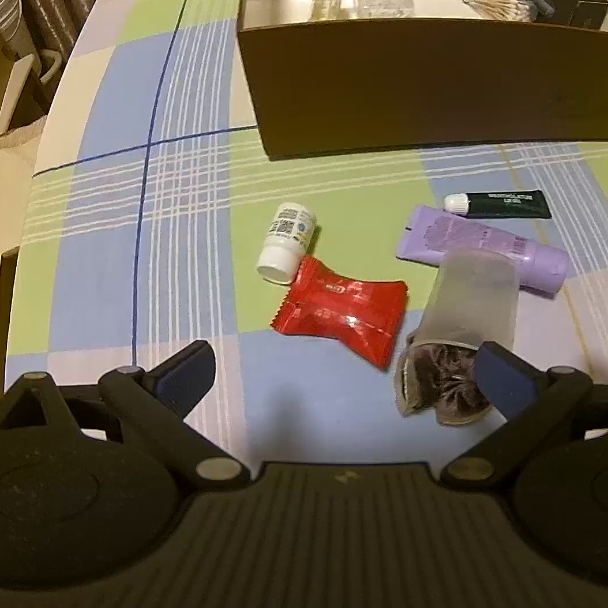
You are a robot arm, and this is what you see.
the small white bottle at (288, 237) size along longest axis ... 0.051 m
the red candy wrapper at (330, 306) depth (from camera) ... 0.241 m
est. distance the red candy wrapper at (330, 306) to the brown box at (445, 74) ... 0.164 m
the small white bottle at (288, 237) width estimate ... 0.027 m
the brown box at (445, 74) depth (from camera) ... 0.259 m
